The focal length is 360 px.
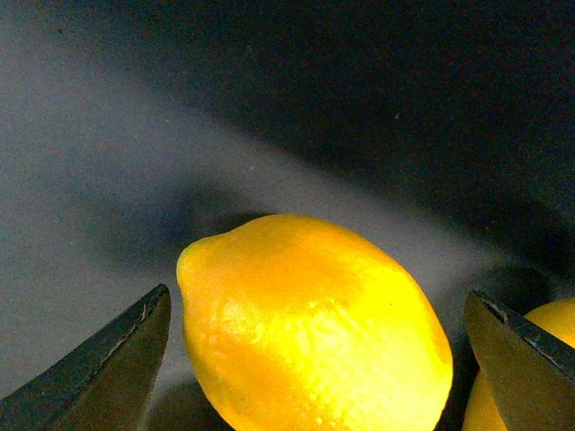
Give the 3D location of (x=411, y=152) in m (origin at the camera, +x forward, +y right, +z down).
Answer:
(0.137, 0.047, -0.026)

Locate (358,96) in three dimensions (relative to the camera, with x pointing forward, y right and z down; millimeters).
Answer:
(131, 26, -45)

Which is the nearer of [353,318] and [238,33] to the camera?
[353,318]

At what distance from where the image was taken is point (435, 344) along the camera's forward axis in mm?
86

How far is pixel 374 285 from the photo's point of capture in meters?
0.082

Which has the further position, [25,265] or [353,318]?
[25,265]

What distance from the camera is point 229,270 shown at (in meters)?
0.084

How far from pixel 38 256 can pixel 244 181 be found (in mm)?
74

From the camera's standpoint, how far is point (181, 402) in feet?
0.427

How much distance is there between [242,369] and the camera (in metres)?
0.078

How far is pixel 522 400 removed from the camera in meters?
0.080

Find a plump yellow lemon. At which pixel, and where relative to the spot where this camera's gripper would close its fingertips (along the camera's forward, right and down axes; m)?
[314, 314], offset (-0.024, -0.002, -0.002)

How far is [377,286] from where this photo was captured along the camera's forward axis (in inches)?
3.24

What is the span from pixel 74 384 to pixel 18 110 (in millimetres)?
93

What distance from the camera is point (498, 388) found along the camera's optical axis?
0.288ft

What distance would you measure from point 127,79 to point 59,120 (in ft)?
0.083

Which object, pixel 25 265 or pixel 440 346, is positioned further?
pixel 25 265

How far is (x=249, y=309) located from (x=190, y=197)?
60 millimetres
